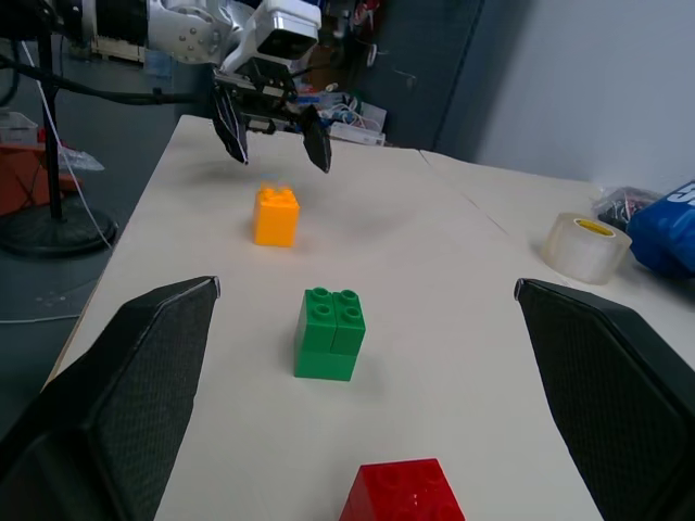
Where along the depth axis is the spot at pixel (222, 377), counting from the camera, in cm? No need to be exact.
About 22 centimeters

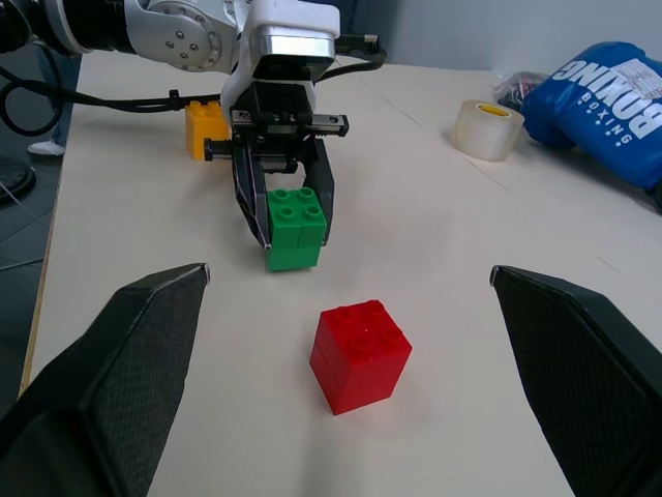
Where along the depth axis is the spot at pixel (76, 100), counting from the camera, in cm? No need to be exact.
About 37 centimeters

